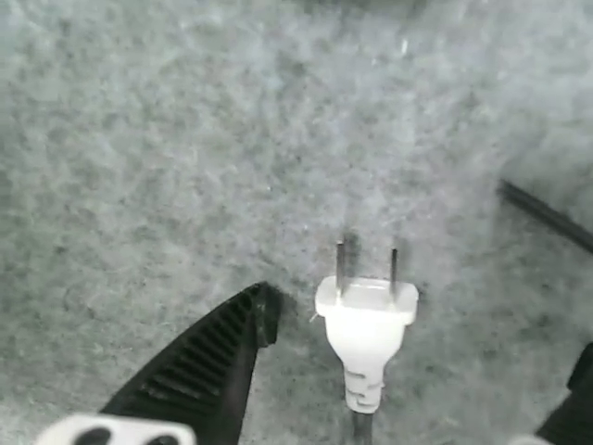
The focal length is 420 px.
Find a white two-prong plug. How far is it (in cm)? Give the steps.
Location: (367, 312)
Edge pixels: (315, 306), (401, 341)
Span in pixels = √((401 − 315)² + (341 − 306)²) = 93 px
Real span ≈ 2.6 cm
Distance from the camera = focal length × real span ÷ span in pixels = 420 × 2.6 ÷ 93 = 11.7 cm
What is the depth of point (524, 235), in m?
0.106
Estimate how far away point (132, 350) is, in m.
0.144
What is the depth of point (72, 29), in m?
0.100
